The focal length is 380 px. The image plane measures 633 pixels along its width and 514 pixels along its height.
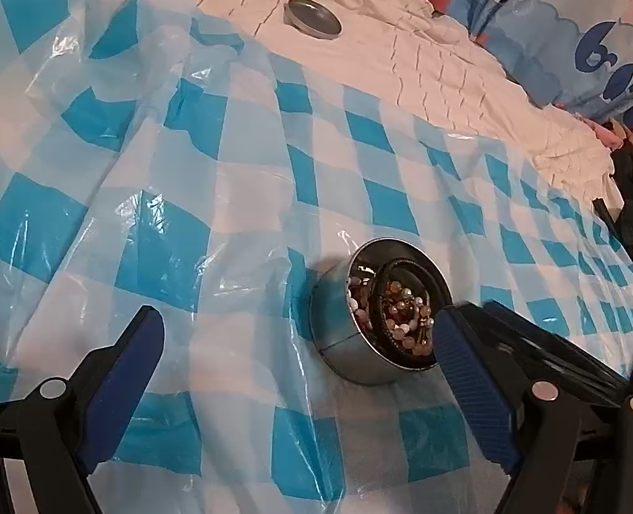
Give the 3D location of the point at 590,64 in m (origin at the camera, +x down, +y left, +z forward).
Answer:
(-0.543, -0.850, 0.822)

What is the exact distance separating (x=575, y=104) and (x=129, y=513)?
4.518 feet

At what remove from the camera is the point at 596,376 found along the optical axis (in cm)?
14.3

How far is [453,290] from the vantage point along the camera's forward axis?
337mm

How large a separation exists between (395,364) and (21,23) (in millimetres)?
324

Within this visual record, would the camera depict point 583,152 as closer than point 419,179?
No

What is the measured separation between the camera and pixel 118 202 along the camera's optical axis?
185 millimetres

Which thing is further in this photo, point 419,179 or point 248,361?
point 419,179

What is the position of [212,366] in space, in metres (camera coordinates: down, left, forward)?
(0.064, 0.058, 0.207)

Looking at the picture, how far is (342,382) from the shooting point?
249 millimetres

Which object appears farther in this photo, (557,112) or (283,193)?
(557,112)

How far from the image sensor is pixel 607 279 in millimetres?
579

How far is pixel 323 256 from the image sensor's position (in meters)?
0.287

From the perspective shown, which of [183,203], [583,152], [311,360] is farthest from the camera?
[583,152]

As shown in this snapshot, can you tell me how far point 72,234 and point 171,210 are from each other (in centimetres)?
6.3

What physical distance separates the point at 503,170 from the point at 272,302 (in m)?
0.434

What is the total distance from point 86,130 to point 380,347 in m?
0.251

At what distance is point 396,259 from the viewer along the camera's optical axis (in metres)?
0.276

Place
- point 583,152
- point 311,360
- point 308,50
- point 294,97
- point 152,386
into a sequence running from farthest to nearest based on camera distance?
point 583,152 → point 308,50 → point 294,97 → point 311,360 → point 152,386

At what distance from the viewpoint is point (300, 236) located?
28.1cm

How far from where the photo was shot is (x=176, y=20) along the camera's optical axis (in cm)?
26.0

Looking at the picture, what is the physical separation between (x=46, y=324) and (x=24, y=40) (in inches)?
7.02

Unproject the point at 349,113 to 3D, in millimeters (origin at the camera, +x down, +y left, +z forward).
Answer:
(-165, -40, 418)
